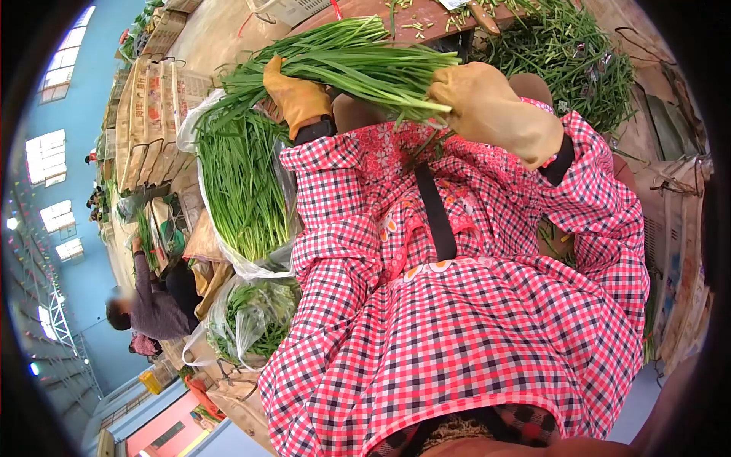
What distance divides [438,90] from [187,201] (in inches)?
59.01

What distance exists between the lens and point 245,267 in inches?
24.48

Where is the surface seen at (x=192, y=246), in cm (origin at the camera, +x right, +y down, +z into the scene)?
(-95.7, 6.8, 104.9)

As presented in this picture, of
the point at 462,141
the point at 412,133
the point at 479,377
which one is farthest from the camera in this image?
the point at 412,133

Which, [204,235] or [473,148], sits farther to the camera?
[204,235]

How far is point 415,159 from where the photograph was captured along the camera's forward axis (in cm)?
48.9

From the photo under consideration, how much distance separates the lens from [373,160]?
403mm

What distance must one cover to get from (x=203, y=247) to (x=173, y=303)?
24.80 inches

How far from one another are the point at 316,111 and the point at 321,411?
317mm

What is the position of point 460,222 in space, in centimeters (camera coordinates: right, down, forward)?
(13.6, -1.6, 31.2)

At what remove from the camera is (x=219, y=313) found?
745 mm

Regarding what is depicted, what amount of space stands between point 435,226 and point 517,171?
18.3 centimetres

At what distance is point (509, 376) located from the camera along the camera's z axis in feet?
0.34

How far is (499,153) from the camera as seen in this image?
12.85 inches

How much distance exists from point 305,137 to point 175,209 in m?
1.34

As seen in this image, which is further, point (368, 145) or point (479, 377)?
point (368, 145)

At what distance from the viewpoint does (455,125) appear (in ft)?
0.72

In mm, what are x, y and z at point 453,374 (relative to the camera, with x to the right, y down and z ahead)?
(59, 93, 127)

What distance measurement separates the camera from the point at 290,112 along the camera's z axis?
10.24 inches

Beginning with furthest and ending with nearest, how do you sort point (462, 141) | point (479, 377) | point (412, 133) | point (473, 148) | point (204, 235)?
point (204, 235), point (412, 133), point (462, 141), point (473, 148), point (479, 377)

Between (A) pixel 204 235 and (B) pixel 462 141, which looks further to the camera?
(A) pixel 204 235

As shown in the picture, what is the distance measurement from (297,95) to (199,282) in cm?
120.5

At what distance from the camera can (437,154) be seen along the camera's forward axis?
494mm
